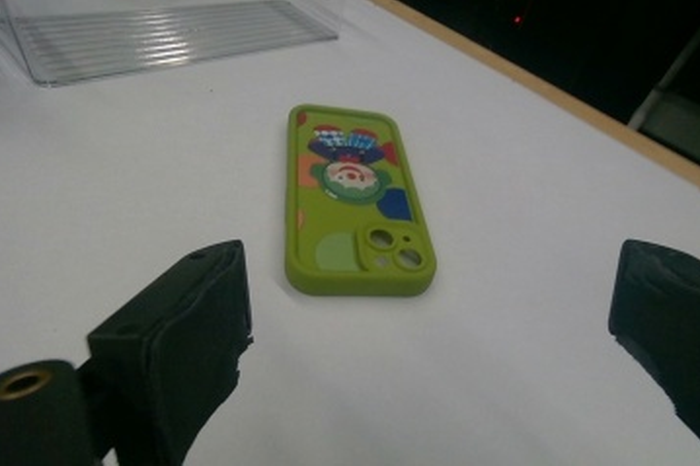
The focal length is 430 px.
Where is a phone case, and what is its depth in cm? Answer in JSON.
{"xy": [359, 246], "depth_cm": 21.1}
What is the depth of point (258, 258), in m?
0.21
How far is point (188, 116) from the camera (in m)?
0.27
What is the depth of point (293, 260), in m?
0.20
